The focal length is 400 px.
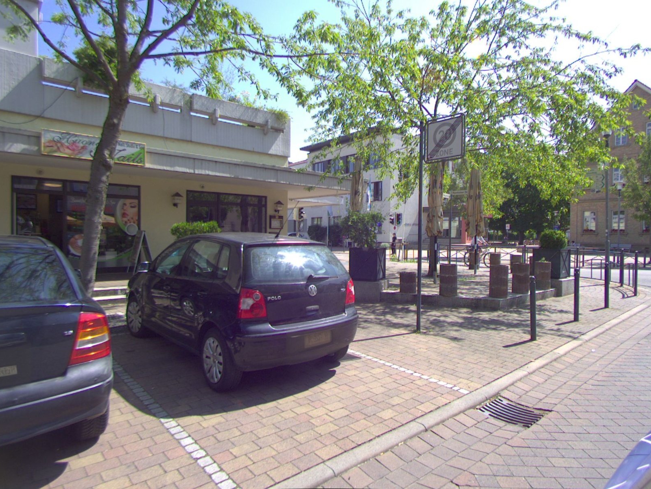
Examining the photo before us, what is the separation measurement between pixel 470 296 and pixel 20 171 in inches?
426

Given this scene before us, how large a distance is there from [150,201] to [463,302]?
9.04 metres

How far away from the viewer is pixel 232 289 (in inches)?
148

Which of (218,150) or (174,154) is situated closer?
(174,154)

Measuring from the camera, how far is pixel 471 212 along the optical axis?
1282cm

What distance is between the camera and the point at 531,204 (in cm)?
5818

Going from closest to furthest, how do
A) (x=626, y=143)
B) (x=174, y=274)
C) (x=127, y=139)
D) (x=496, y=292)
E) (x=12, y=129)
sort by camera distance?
(x=174, y=274), (x=496, y=292), (x=12, y=129), (x=127, y=139), (x=626, y=143)

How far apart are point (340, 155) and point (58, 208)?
14.4 metres

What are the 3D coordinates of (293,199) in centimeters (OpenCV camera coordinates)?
(-146, -193, 1824)

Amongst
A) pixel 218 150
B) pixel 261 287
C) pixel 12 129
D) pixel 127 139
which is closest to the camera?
pixel 261 287

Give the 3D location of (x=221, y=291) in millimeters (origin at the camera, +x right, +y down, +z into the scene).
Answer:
(-996, 433, 3872)

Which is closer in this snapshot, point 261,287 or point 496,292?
point 261,287

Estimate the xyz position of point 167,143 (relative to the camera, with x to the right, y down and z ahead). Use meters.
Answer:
(-4.73, -2.91, 12.13)

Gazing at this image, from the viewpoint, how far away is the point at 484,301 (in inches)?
307

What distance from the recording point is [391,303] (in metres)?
8.19

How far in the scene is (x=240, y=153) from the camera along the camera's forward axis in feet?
44.8

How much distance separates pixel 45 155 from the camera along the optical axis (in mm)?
8480

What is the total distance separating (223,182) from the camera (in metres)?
13.0

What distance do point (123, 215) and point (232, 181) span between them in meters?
3.23

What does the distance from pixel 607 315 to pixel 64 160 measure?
38.1 ft

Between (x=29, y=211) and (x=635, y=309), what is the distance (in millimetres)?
17247

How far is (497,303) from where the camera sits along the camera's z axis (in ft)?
25.3

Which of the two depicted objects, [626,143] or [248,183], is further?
[626,143]
